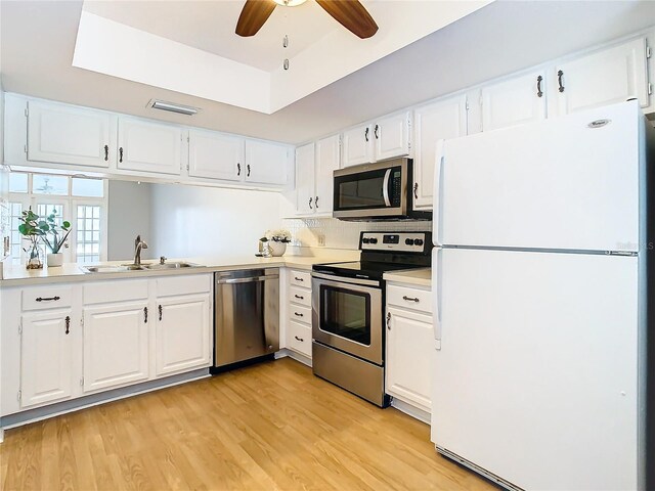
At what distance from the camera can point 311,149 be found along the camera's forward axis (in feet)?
11.9

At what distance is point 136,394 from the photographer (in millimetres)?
2648

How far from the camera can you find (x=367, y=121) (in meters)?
2.99

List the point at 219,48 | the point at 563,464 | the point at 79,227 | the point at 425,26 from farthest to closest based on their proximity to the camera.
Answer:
the point at 79,227
the point at 219,48
the point at 425,26
the point at 563,464

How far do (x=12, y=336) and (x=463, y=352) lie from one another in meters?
2.54

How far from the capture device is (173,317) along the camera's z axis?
2.76 meters

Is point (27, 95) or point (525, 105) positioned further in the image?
point (27, 95)

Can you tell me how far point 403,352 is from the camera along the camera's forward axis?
2297mm

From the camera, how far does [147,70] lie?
7.40 ft

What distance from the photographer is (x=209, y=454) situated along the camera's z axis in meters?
1.93

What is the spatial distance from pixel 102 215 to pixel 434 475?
5.86 metres

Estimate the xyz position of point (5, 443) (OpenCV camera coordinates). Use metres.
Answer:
(-1.77, 1.09, 2.01)

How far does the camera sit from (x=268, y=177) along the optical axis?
3.66 metres

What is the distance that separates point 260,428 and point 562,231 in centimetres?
192

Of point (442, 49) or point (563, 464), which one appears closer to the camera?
point (563, 464)

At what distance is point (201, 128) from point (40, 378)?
2180mm

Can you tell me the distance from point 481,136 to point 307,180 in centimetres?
218

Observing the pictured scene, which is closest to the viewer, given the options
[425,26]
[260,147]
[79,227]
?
[425,26]

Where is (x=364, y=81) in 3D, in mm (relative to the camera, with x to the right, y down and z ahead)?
(229, -1009, 2236)

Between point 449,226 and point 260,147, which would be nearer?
point 449,226

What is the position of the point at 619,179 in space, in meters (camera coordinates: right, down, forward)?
(1.05, -0.24, 1.31)

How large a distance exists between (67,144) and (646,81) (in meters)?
3.44

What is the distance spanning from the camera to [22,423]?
2207 millimetres
